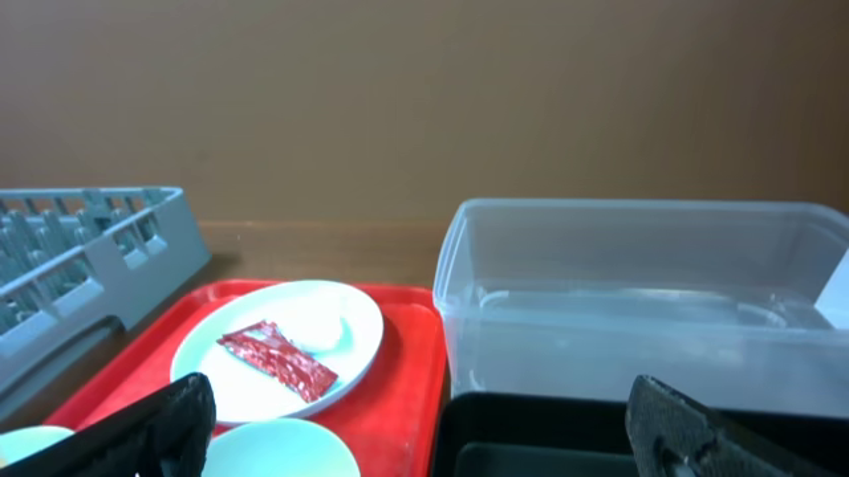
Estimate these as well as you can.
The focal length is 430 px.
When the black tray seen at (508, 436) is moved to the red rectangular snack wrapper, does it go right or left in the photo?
Left.
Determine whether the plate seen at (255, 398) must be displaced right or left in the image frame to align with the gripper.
Right.
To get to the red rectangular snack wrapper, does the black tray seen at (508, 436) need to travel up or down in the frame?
Up.
